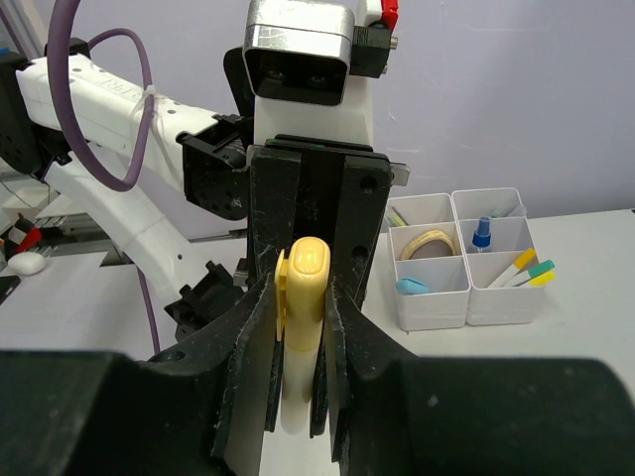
Prompt: Is the spot at (583, 316) less than 800 mm away from where the picture was taken? Answer in JSON.
Response: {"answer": true}

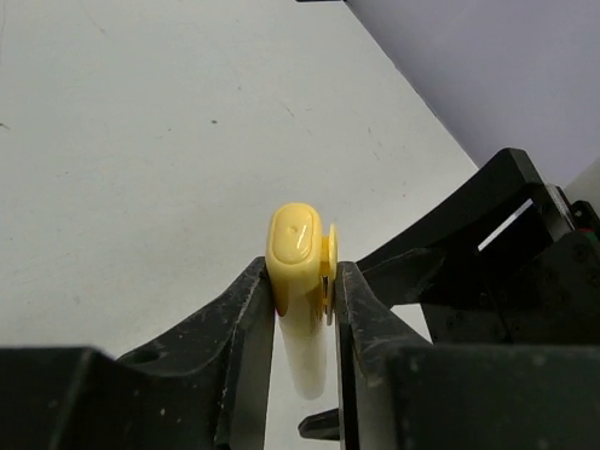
Prompt: Is the spot at (197, 287) less than 200 mm away from where the picture was taken? Answer in JSON.
Response: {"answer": false}

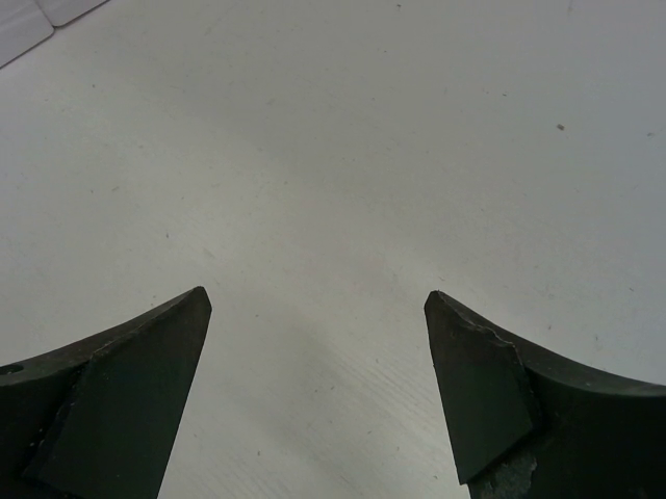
Prompt: Is the spot at (626, 279) less than 400 mm away from where the picture was taken? Answer in JSON.
Response: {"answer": true}

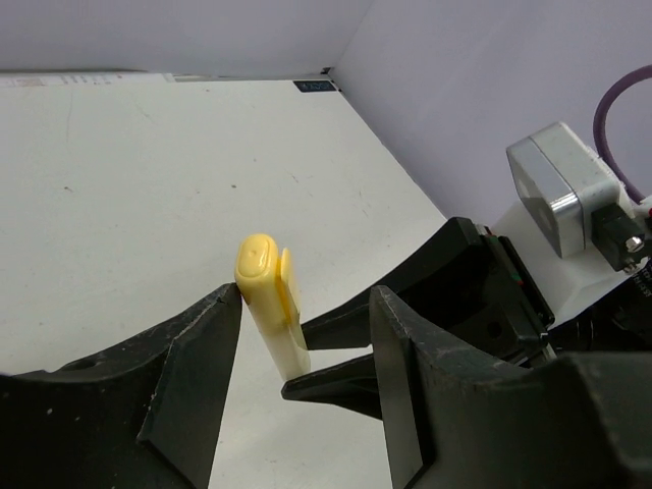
Prompt: Is the spot at (120, 402) less than 100 mm away from where the picture was taken? Answer in JSON.
Response: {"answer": true}

